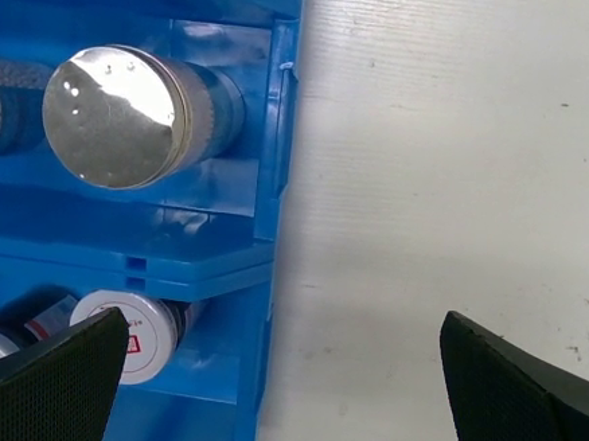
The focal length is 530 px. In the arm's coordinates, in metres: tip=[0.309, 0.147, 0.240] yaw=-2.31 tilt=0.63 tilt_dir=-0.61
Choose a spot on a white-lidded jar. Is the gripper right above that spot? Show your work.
White-lidded jar: pixel (159, 323)
Spot straight below the gripper: (325, 201)
Error right in the image ~ -0.088 m
Error up in the image ~ -0.057 m
Image right, in the arm's axes = (cos(yaw), sin(yaw)) = (cos(-2.31), sin(-2.31)) = (-0.674, -0.739)
Image up, in the arm's axes = (-sin(yaw), cos(yaw)) = (0.739, -0.674)
Move = error right * image right + error up * image up = -0.088 * (-0.674, -0.739) + (-0.057) * (0.739, -0.674) = (0.017, 0.103) m
Target = tip + move = (0.309, 0.147) + (0.017, 0.103) = (0.326, 0.250) m
Length of the move = sqrt(0.017**2 + 0.103**2) = 0.104 m
Lined up (within 0.02 m)? 0.104 >= 0.02, so no
